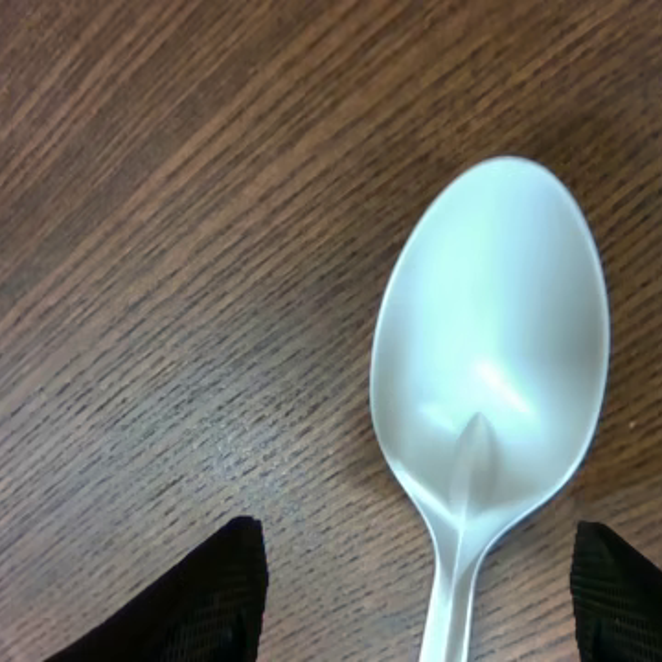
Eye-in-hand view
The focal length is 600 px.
In your own frame, how far and which ways do you need to move to touch the white spoon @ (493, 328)? Roughly is fine.

13 millimetres to the right, 30 millimetres up, 19 millimetres forward

